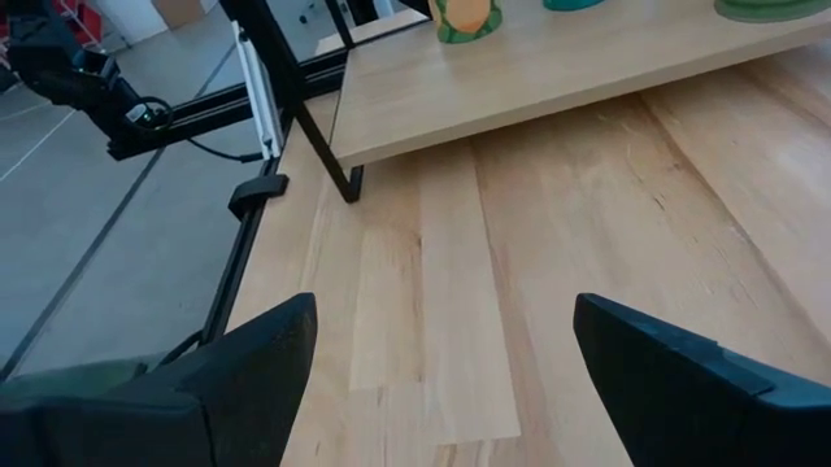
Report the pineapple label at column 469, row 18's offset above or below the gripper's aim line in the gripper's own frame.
10.6 centimetres up
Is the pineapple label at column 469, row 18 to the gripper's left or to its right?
Right!
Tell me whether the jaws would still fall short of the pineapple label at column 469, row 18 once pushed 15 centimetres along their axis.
yep
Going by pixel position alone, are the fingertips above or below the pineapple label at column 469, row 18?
Below
